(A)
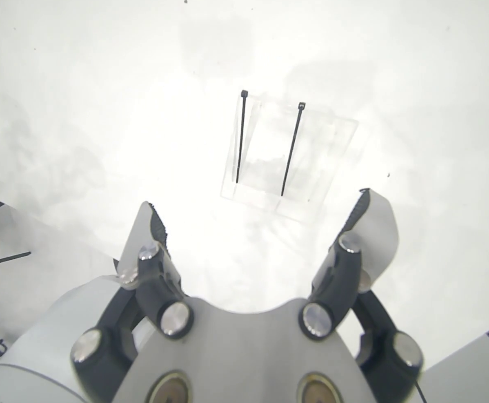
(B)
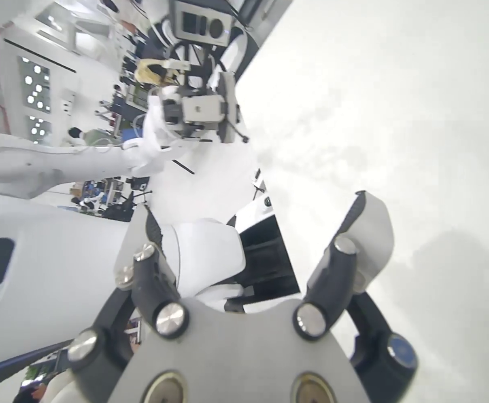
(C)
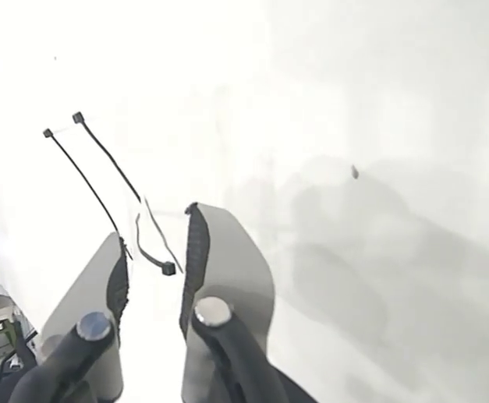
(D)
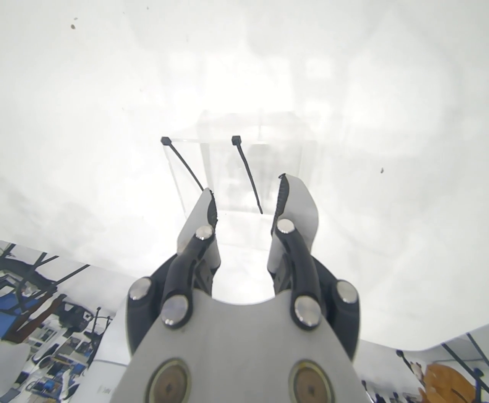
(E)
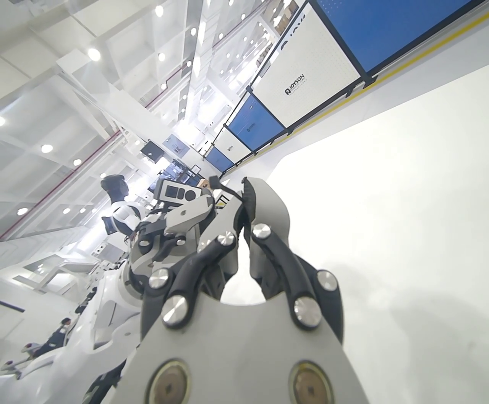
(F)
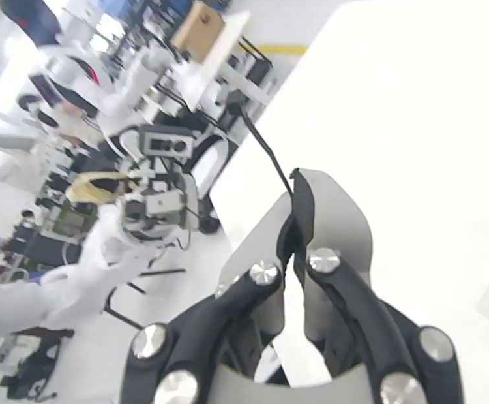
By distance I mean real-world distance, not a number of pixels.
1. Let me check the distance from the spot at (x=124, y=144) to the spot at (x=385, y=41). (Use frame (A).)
28.9 cm
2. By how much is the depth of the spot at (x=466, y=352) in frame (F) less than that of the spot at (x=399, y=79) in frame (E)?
151.2 cm
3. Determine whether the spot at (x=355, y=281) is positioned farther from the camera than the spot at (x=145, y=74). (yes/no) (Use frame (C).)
No
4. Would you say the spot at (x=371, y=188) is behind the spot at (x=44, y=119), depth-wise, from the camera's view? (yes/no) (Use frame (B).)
No
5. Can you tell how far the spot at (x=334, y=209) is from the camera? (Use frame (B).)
27.0 cm
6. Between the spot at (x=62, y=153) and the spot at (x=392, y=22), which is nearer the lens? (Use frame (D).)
The spot at (x=392, y=22)
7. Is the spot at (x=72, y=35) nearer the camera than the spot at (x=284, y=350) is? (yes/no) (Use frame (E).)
No
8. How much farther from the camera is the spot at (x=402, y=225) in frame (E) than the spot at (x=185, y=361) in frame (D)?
17.1 cm
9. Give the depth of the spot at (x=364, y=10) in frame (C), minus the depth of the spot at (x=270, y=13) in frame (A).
-3.0 cm
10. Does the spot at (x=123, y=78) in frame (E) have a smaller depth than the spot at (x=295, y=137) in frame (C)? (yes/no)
No
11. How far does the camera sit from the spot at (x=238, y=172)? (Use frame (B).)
170.2 cm
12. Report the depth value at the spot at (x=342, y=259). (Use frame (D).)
18.7 cm
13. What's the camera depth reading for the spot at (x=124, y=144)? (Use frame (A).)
24.1 cm
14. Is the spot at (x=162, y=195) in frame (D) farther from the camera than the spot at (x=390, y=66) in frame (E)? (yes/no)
No
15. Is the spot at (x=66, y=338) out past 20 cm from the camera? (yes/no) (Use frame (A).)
Yes
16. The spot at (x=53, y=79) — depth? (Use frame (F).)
157.9 cm
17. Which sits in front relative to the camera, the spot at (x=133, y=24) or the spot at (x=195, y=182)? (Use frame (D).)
The spot at (x=133, y=24)
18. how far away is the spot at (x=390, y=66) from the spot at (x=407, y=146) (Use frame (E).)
260.3 cm
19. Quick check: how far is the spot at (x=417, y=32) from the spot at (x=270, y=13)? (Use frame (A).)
11.1 cm
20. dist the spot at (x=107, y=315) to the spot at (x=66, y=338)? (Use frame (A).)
50.3 cm
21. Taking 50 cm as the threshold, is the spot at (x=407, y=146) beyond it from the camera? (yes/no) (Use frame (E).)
No
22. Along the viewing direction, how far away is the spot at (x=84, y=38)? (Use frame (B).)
348.8 cm
